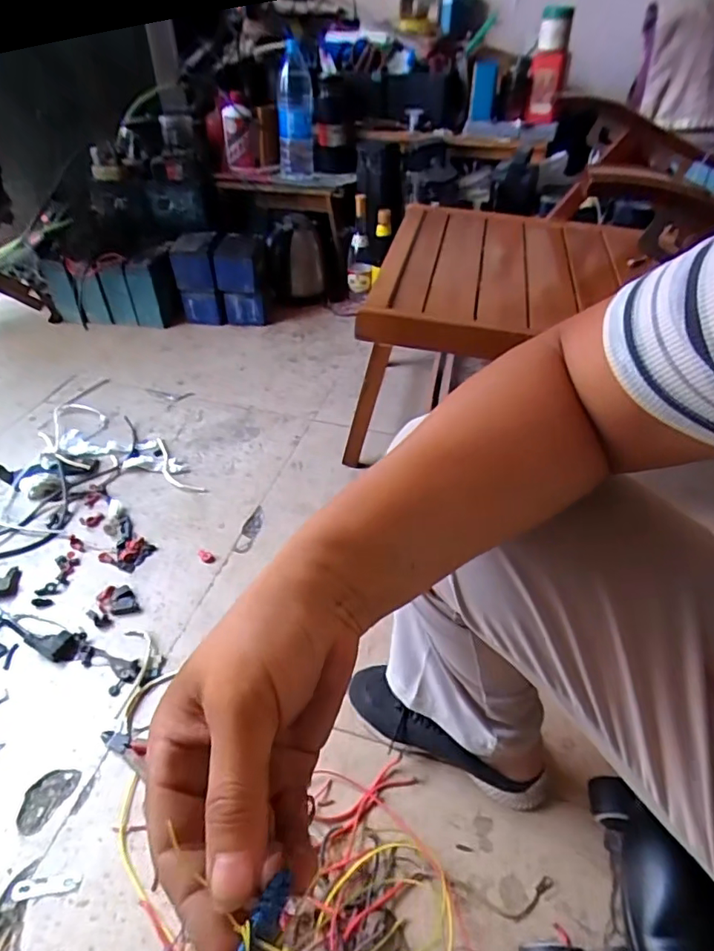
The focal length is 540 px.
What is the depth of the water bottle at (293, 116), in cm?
136.6
